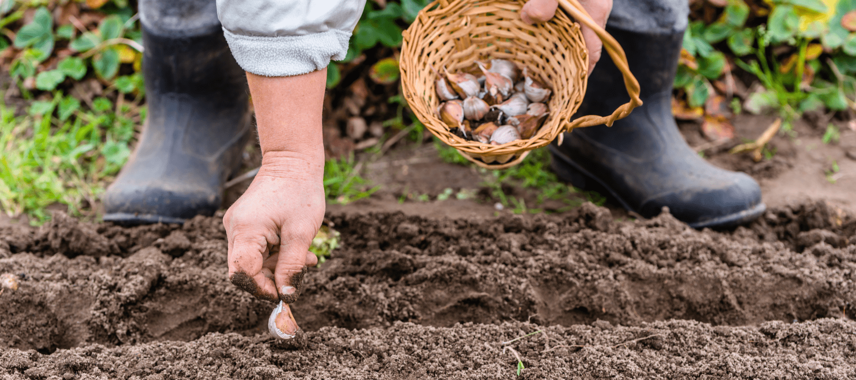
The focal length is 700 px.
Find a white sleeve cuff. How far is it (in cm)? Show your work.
Location: (287, 52)
Edge pixels: (233, 54), (346, 49)
Apparent size = sqrt((346 - 233)^2 + (54 - 49)^2) = 113 px
Actual size ≈ 11.0 cm
Distance = focal length * actual size / apparent size = 700 * 11.0 / 113 = 68.1 cm
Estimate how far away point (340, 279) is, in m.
0.900
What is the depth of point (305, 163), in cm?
71.0
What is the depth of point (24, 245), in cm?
97.7
